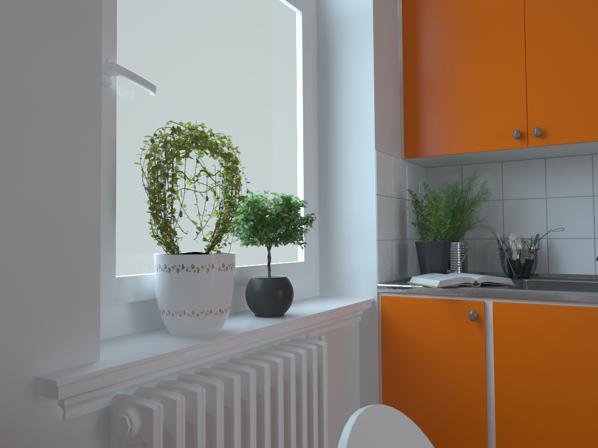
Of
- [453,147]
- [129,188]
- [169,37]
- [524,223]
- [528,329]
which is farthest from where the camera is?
[524,223]

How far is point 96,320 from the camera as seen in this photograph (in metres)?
1.06

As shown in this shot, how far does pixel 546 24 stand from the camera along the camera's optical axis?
2.08 m

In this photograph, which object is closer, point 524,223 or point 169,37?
point 169,37

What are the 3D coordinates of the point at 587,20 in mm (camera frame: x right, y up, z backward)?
(1173, 764, -2000)

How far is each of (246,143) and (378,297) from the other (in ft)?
2.74

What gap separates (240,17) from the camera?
5.87 ft

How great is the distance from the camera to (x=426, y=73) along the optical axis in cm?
233

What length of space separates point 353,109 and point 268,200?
29.0 inches

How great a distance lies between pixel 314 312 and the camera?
1.72 m

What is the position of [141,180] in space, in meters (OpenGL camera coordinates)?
(-0.38, 0.10, -1.39)

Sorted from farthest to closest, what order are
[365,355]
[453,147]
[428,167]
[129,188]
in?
1. [428,167]
2. [453,147]
3. [365,355]
4. [129,188]

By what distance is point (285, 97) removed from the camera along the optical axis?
2.03 metres

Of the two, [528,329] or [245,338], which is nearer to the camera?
[245,338]

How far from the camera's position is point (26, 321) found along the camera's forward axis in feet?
3.06

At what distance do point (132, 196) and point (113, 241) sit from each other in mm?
137

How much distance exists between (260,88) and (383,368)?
1.20 m

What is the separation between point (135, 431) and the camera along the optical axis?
39.9 inches

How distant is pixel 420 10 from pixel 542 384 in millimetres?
1645

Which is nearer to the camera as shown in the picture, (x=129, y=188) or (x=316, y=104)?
(x=129, y=188)

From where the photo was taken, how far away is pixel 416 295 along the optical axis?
202 centimetres

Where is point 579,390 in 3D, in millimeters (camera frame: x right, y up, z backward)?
(979, -570, -1710)

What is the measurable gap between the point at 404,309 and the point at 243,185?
0.82m
